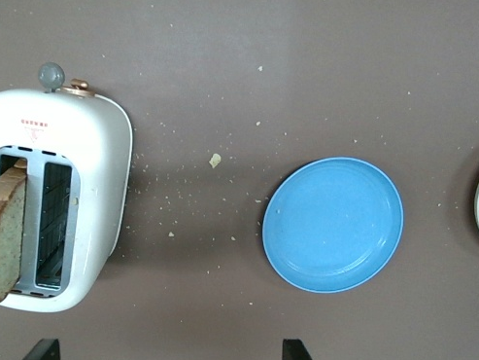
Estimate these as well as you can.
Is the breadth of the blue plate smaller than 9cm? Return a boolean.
False

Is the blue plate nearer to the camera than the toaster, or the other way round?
toaster

